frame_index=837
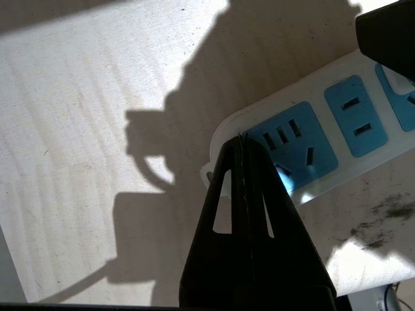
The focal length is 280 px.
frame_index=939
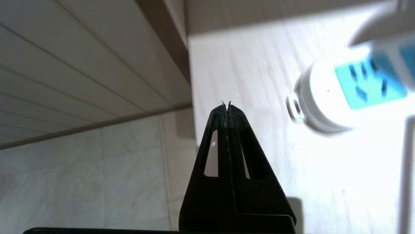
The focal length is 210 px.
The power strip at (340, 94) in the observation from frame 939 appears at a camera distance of 16.2 centimetres.
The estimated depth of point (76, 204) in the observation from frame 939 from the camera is 98.2 centimetres.
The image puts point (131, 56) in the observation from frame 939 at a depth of 55.7 centimetres.
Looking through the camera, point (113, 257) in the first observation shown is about 17.6 centimetres away.
